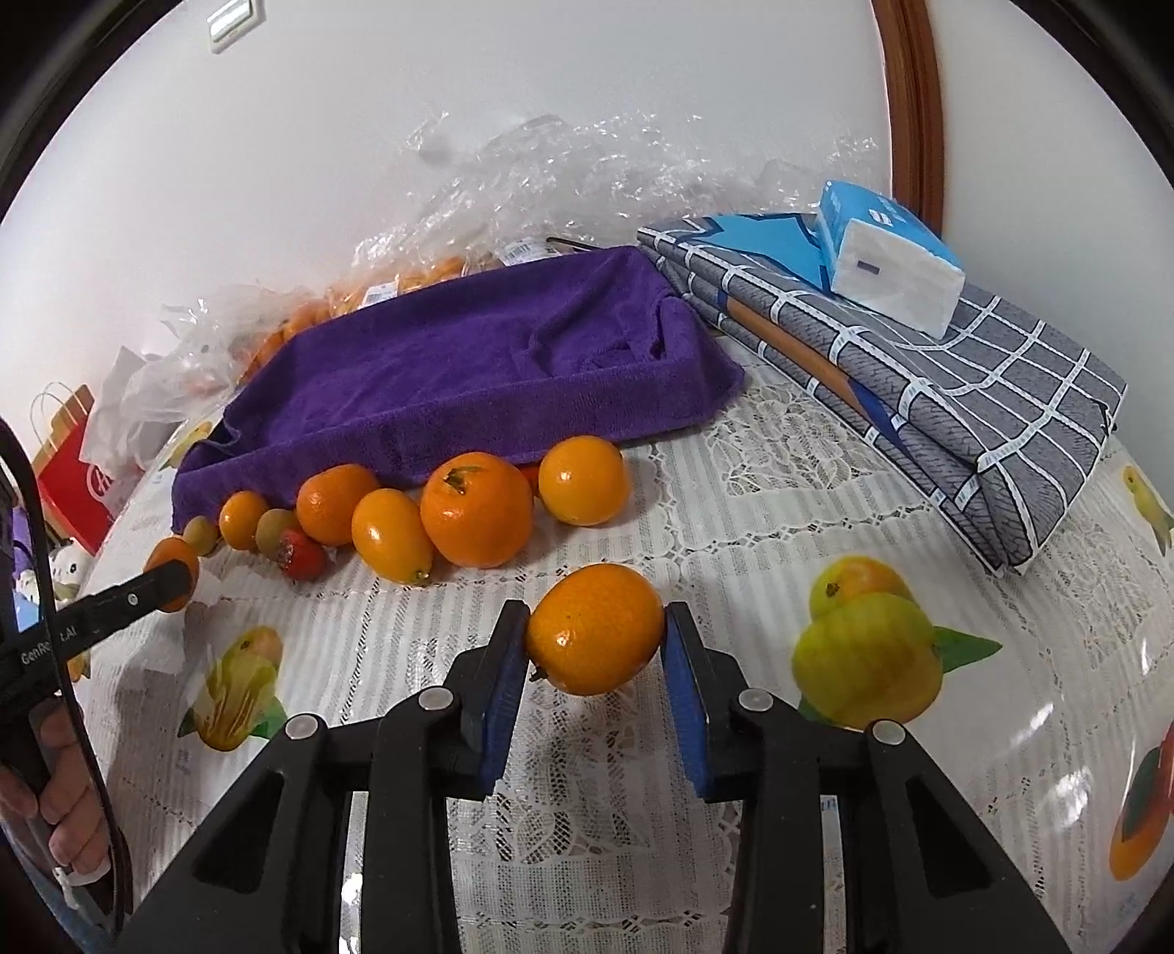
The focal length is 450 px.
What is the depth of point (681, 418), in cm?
19.2
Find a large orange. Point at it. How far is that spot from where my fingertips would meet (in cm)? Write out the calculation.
Where the fingertips would meet: pixel (599, 624), depth ≈ 12.9 cm
Large orange: pixel (478, 501), depth ≈ 14.9 cm
Ahead = object depth − fingertip depth = 14.9 − 12.9 = 2.0 cm
Right of the fingertips ≈ -4.0 cm
Down from the fingertips ≈ -3.6 cm
Total distance = √(ahead² + right² + down²) = √(2.0² + (-4.0)² + (-3.6)²) = 5.7 cm
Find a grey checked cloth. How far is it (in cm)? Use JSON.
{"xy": [919, 402], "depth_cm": 14.0}
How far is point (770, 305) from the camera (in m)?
0.20
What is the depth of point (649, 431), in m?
0.19
